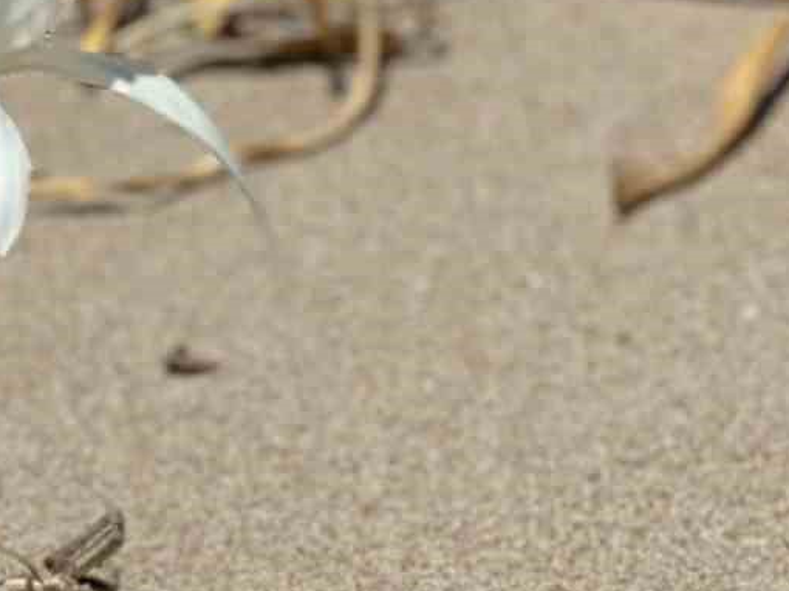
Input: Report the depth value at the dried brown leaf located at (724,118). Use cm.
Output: 107.4 cm
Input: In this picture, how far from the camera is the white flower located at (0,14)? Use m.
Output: 0.772 m
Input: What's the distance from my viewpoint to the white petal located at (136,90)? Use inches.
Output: 30.0 in
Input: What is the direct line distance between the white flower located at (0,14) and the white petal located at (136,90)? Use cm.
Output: 3.3 cm
